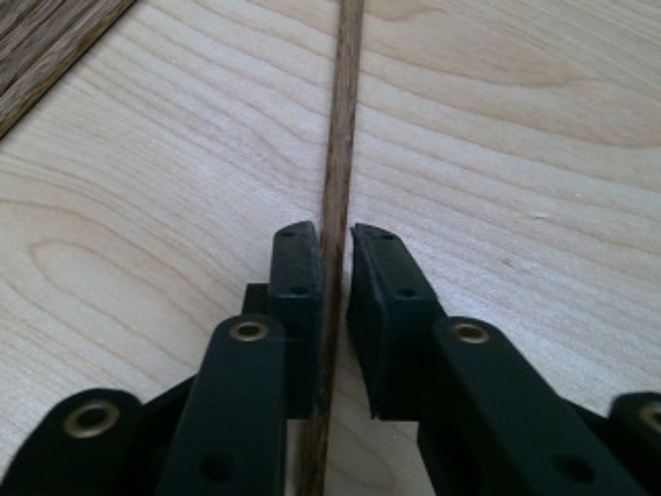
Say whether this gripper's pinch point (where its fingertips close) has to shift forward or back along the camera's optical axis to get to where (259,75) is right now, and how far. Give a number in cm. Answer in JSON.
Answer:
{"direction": "forward", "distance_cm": 2.2}

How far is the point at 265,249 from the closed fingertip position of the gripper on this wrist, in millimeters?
19

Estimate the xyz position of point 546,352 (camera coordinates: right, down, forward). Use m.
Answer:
(0.053, 0.026, 0.114)

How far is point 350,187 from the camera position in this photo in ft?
0.41

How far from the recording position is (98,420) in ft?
0.19

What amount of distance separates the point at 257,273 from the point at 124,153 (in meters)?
0.05

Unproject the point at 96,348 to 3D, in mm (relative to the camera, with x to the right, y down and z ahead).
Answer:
(-56, 24, 103)

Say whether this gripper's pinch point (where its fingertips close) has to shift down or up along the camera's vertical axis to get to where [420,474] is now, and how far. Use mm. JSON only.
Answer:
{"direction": "down", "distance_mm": 44}

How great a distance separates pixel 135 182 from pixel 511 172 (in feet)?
0.34

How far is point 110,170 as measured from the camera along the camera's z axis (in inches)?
4.69

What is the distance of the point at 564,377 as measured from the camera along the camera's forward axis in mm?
113

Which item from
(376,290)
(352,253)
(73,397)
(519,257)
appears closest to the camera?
(73,397)

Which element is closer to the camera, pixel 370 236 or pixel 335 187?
pixel 370 236

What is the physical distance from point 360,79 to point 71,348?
0.11 m

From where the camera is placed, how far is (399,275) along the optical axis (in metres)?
0.08

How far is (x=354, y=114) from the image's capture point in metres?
0.13

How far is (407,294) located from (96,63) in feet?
0.39

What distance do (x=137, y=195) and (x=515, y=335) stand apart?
0.342ft

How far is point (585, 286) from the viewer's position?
0.12 metres

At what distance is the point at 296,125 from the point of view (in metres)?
0.13

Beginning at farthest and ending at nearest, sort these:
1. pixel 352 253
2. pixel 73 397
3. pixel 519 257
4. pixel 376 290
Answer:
pixel 519 257 → pixel 352 253 → pixel 376 290 → pixel 73 397

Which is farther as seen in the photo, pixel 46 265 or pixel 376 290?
pixel 46 265

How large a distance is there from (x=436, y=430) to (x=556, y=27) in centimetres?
14.1

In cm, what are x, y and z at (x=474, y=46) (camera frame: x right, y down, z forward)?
(4.5, -6.4, 14.6)

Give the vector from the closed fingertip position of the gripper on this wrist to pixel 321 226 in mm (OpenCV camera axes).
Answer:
(-3, -12, -5)

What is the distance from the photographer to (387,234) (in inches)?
3.79

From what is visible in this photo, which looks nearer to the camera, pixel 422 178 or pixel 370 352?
pixel 370 352
